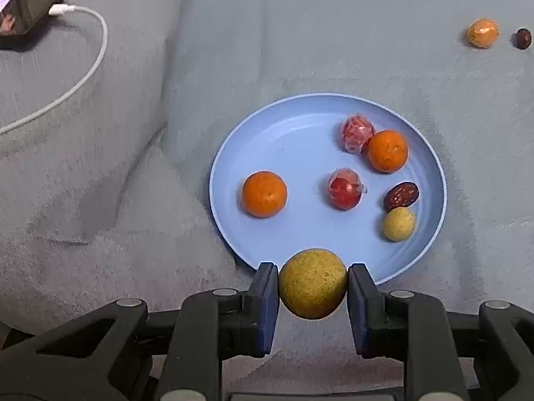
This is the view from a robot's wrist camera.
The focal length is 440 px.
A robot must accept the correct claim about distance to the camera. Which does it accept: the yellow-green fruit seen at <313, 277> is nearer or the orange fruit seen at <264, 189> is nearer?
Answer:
the yellow-green fruit is nearer
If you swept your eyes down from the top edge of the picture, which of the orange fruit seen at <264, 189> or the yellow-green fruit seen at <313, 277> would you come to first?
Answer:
the orange fruit
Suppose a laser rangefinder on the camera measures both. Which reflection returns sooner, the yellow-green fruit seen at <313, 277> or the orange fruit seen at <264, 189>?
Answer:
the yellow-green fruit
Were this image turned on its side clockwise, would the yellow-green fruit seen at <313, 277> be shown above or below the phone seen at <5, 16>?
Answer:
below
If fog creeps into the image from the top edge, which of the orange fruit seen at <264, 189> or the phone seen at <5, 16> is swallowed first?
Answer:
the phone
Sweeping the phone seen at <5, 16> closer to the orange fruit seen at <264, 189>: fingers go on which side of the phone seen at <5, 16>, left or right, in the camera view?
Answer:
left
